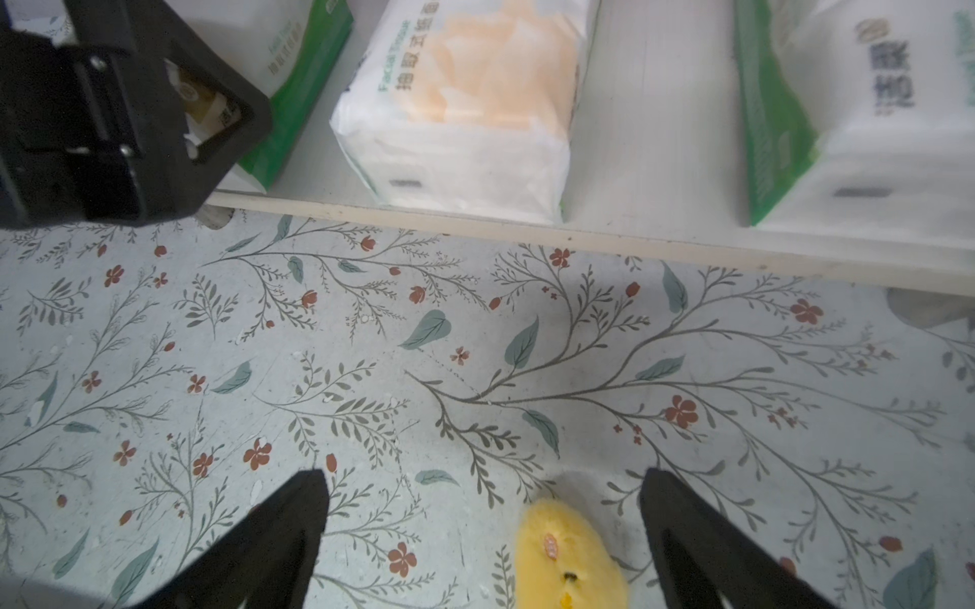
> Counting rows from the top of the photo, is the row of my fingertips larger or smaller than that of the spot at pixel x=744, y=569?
smaller
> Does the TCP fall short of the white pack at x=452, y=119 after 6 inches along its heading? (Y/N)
N
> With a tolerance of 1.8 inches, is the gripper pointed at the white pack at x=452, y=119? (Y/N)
N
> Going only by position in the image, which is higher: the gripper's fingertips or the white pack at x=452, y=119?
the white pack at x=452, y=119
